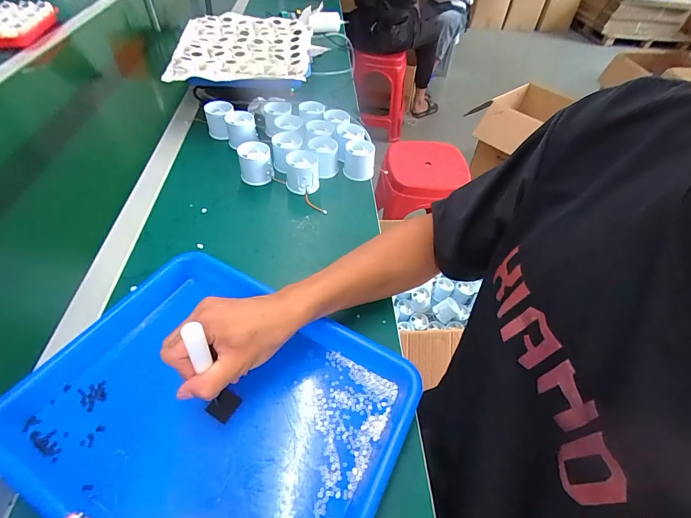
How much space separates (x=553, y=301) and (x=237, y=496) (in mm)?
302

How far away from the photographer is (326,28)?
101.6 centimetres

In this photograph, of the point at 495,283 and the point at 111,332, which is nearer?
the point at 495,283

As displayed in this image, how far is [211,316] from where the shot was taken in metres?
0.301

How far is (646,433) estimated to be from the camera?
16.7 centimetres

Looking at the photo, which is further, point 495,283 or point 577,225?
point 495,283

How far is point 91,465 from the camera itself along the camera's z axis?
31.5 centimetres

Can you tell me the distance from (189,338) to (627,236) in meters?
0.309

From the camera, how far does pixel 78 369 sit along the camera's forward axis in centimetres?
36.1

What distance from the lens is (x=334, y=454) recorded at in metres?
0.327

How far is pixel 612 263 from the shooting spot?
190 mm

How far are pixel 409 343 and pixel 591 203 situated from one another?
574mm

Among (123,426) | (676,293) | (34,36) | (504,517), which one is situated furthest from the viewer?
(34,36)

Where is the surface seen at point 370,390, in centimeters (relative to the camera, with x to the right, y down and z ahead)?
(2.7, 13.9, 36.5)

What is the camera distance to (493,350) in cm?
27.2

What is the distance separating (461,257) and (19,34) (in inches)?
46.81

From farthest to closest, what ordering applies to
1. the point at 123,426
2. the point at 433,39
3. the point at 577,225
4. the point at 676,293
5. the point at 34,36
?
the point at 433,39 > the point at 34,36 > the point at 123,426 > the point at 577,225 > the point at 676,293

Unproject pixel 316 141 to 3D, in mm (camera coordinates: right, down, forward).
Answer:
(-50, -205, 587)

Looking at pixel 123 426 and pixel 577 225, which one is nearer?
pixel 577 225

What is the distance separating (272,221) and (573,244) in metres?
0.406

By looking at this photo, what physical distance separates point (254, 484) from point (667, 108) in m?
0.413

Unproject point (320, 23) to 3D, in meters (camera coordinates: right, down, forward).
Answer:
(-0.075, -0.704, 0.989)

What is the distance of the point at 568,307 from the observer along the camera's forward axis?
0.685ft
